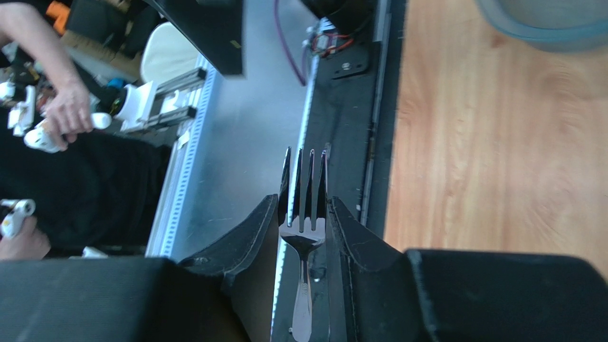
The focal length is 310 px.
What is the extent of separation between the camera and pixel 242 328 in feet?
0.217

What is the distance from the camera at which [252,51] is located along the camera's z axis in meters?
0.702

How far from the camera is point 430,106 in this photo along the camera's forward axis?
0.386 meters

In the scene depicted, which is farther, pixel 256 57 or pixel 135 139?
pixel 135 139

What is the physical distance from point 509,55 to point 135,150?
99.5 cm

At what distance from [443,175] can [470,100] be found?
93 mm

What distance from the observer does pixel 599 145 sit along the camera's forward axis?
271 millimetres

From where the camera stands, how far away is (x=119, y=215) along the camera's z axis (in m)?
0.922

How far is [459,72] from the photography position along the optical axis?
37.3cm

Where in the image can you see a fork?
(302, 238)

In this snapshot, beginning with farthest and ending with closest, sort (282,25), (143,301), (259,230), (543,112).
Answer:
(282,25) > (543,112) > (259,230) > (143,301)

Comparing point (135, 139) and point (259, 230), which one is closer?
point (259, 230)

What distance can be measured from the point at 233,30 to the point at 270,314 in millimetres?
155

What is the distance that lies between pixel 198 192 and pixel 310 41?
39.2 cm

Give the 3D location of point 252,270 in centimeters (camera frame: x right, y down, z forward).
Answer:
(-1.2, 2.6, 7.9)

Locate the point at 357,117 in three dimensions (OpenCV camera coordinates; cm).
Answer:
(8.5, -7.8, 45.3)

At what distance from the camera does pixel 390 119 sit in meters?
0.422

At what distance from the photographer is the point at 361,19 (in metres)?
0.474
